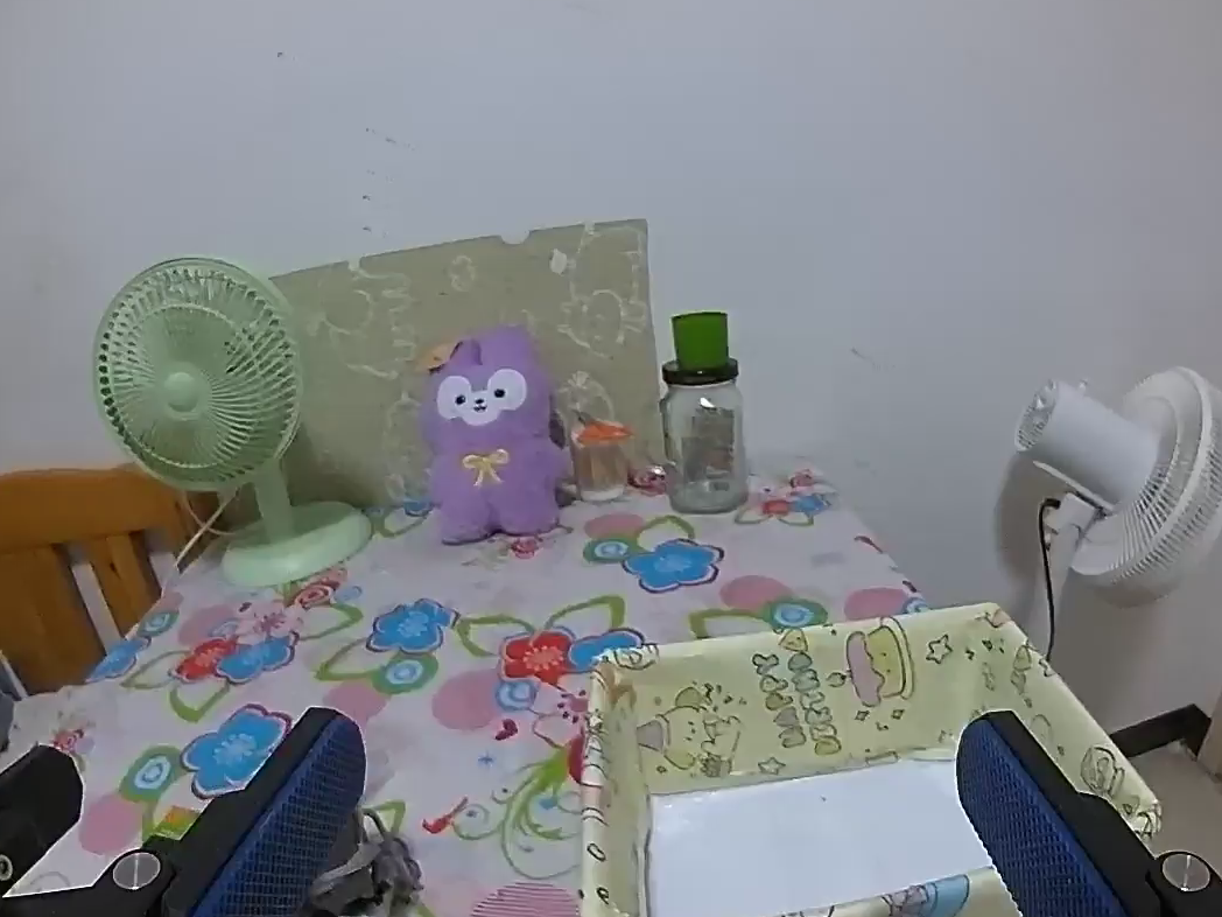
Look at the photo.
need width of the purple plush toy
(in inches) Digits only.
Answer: 4.8
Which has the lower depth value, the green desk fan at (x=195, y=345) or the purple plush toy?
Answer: green desk fan
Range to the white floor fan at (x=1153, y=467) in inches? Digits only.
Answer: 25.7
